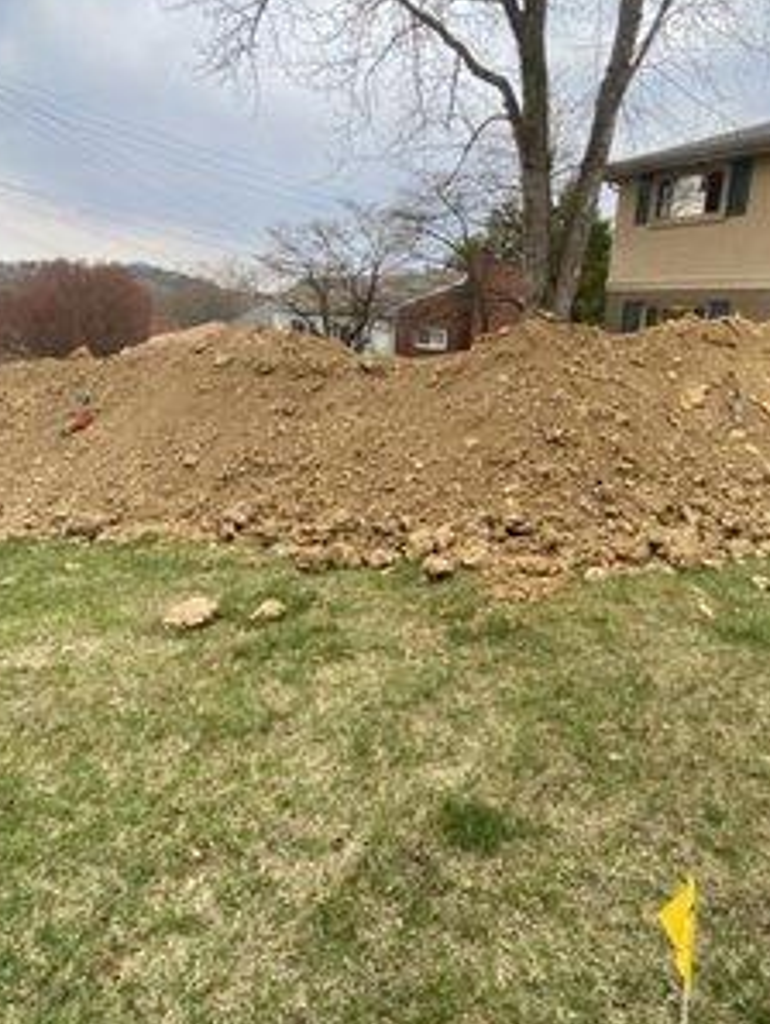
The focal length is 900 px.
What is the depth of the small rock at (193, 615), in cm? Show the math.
Edge pixels: (161, 622), (219, 604)
Actual size: about 32.7 cm
Size in the image = sqrt((219 - 161)^2 + (622 - 604)^2) = 61 px
Depth = focal length * actual size / size in the image = 900 * 32.7 / 61 = 482.5 cm
